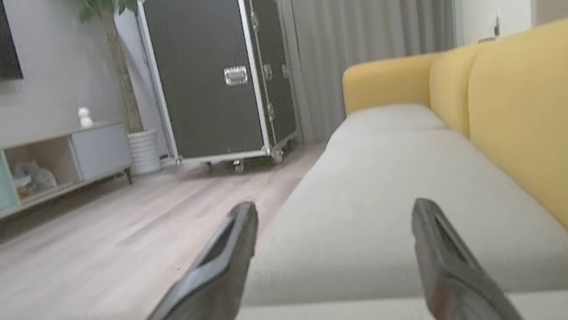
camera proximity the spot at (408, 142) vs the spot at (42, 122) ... The spot at (408, 142)
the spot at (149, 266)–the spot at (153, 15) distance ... 1.80 m
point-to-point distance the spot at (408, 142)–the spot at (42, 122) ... 2.59 m
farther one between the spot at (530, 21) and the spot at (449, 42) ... The spot at (449, 42)
